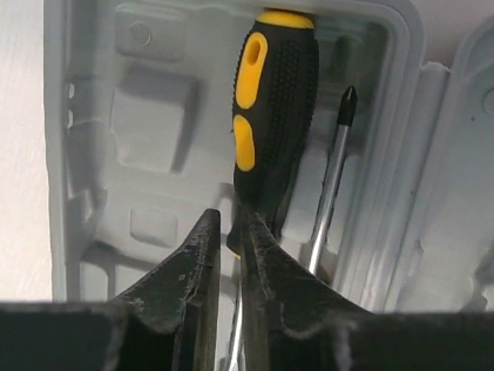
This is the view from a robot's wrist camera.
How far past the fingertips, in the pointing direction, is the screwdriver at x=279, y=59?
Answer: about 2.9cm
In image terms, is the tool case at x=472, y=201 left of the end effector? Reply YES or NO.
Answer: NO
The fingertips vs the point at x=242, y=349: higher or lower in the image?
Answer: higher
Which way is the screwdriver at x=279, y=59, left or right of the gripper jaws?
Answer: right
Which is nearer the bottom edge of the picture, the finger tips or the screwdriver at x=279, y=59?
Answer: the finger tips
